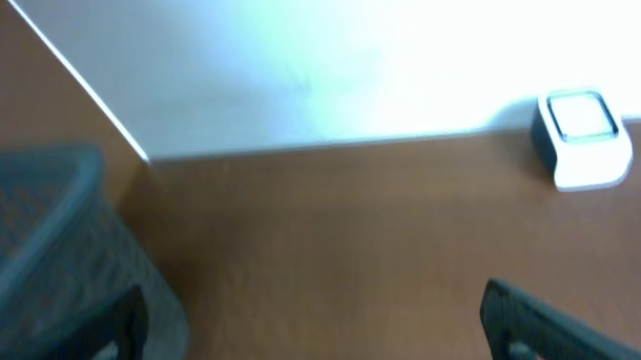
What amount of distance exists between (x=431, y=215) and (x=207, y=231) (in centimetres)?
36.6

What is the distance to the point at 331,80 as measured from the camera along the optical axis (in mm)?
579

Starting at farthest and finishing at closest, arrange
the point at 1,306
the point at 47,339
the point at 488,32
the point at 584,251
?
1. the point at 488,32
2. the point at 584,251
3. the point at 1,306
4. the point at 47,339

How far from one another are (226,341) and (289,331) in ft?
0.279

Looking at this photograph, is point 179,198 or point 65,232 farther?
point 179,198

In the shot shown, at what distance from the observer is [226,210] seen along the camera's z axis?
0.603 metres

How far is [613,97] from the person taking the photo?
542mm

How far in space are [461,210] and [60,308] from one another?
48.0 centimetres

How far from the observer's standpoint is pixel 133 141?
2.405 feet

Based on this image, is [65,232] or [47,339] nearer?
[47,339]

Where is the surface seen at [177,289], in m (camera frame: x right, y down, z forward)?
(-0.217, 0.165, 0.510)

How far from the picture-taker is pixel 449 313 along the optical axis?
16.17 inches

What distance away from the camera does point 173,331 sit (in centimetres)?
40.7

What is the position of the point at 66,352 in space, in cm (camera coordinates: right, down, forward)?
(-5.1, 3.5, 6.7)

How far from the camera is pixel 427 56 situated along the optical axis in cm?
52.9

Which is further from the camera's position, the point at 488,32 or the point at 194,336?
the point at 488,32

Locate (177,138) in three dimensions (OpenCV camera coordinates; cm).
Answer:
(-30.3, -8.9, 71.6)

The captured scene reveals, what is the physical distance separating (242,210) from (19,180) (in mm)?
311

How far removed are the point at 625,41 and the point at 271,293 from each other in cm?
60.8

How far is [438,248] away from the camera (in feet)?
1.550

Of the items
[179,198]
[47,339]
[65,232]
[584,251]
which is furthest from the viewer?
[179,198]

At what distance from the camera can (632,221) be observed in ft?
1.452
